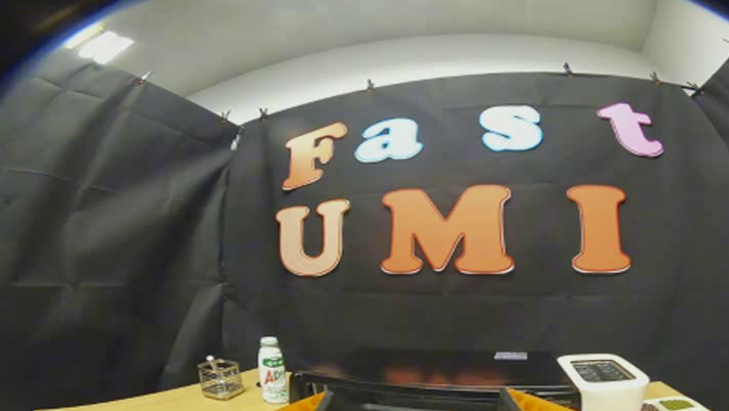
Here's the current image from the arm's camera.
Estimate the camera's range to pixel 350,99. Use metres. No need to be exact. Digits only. 1.2
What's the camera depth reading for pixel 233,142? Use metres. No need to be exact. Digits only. 1.4
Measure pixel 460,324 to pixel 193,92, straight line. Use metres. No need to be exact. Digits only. 3.5
